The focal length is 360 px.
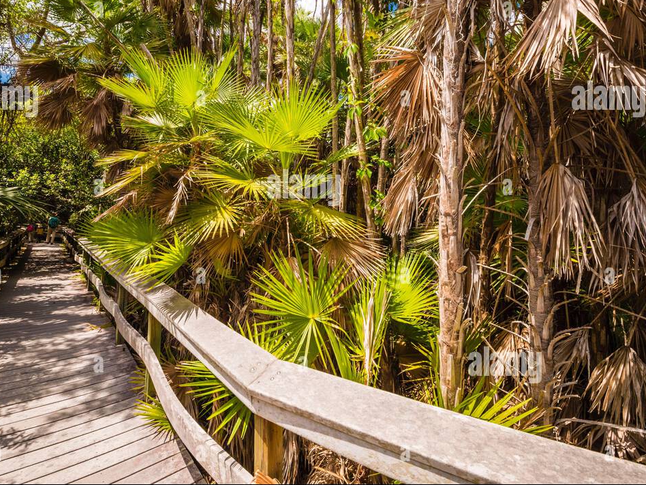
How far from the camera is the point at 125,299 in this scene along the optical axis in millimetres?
3897

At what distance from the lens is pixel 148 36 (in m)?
5.63

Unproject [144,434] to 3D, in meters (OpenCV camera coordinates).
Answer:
(-1.21, 1.27, 2.44)

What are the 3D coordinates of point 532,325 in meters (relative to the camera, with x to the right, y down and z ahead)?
(1.26, 0.49, 2.30)

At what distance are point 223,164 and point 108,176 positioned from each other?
4619 millimetres

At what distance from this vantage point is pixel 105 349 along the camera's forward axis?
3.76m

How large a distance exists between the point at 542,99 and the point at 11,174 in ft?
39.1

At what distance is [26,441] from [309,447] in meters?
1.83

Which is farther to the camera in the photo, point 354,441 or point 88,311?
point 88,311

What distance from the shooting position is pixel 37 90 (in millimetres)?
6165

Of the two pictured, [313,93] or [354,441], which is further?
[313,93]

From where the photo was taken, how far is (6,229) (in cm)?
821

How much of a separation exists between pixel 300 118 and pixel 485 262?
1.80m

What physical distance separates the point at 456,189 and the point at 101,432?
275 centimetres

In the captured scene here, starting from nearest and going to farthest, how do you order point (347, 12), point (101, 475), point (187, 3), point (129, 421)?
1. point (101, 475)
2. point (129, 421)
3. point (347, 12)
4. point (187, 3)

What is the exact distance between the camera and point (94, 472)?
207 cm

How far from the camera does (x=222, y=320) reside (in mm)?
3294

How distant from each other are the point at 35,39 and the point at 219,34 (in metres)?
5.77

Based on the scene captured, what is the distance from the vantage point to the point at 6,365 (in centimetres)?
335

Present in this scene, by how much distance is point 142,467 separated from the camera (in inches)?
83.7

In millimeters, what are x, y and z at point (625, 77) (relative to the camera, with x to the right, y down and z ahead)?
(1490, -824, 1820)

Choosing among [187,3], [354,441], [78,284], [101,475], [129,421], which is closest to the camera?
[354,441]

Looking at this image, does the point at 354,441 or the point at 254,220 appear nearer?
the point at 354,441
